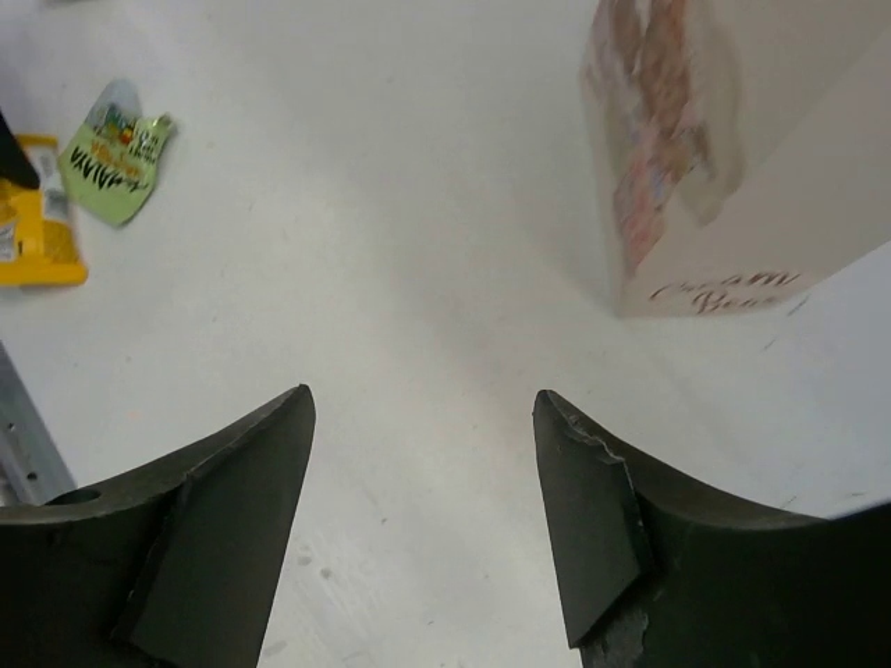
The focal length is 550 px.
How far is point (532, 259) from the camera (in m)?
0.391
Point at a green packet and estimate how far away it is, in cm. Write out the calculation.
Position in the image: (109, 159)
Edges: (83, 207), (143, 118)
Size in pixels = √((143 − 83)² + (207 − 118)²) = 107 px
Physical size ≈ 8.2 cm
Depth = focal length × physical size ÷ size in pixels = 550 × 8.2 ÷ 107 = 42.1 cm
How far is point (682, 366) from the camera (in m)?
0.367
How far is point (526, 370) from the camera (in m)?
0.369
